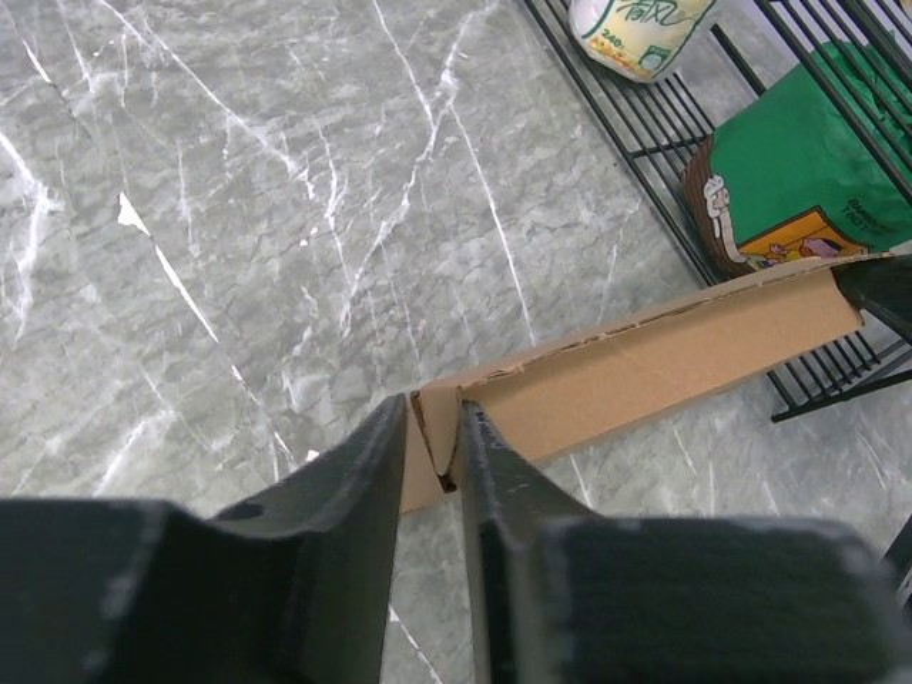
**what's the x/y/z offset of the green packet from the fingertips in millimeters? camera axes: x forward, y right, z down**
[176, 200, -112]

